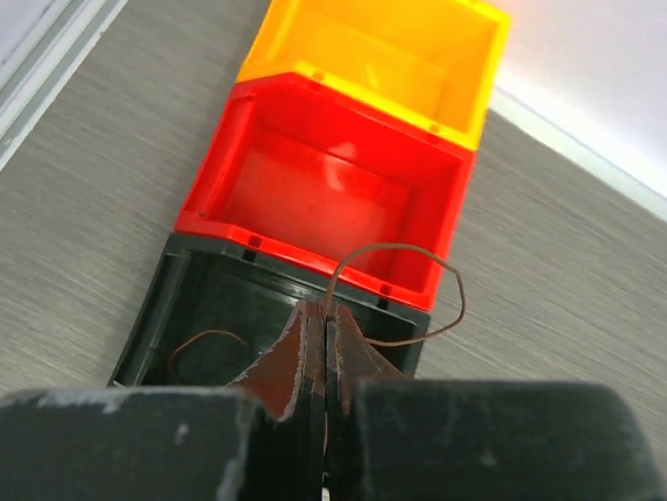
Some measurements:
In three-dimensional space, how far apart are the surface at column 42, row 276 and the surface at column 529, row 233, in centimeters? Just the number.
39.7
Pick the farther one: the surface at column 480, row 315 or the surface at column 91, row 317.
surface at column 480, row 315
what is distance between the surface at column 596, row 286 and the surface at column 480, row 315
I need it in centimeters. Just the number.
12.7
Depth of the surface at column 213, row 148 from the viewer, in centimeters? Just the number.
32.9
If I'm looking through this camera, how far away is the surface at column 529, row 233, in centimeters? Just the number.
41.6
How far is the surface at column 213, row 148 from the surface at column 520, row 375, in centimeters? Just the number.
31.3
